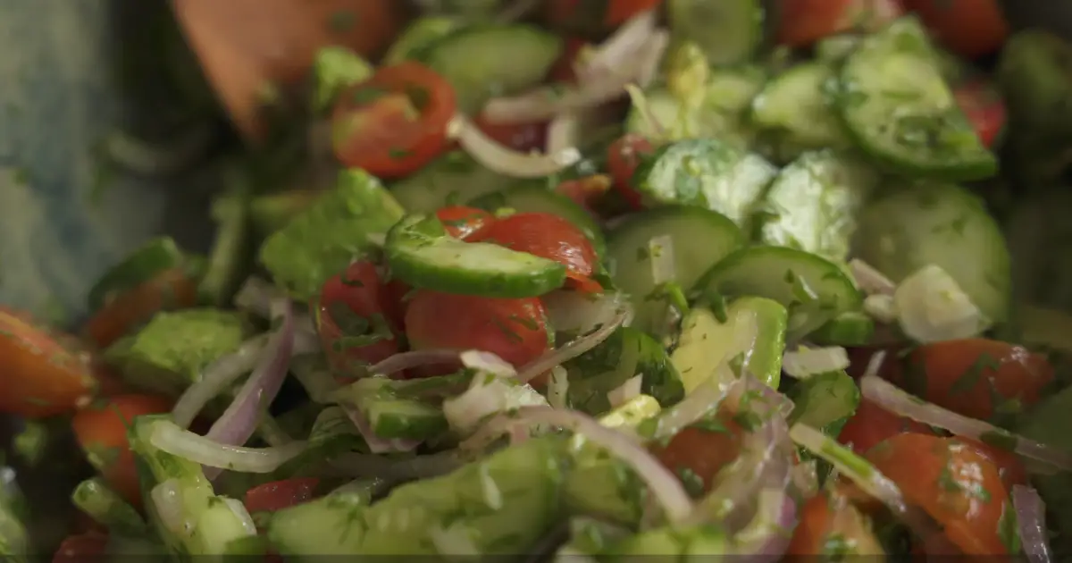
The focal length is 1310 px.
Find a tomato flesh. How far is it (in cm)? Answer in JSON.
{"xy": [393, 120], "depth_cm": 29.1}
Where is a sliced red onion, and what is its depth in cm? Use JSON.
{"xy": [609, 443], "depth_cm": 20.3}
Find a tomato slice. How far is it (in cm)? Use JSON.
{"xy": [477, 326], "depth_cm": 22.7}
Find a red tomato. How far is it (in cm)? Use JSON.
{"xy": [972, 376], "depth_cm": 24.7}
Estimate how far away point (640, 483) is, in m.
0.201
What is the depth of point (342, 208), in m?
0.276
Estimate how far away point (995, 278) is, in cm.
27.2
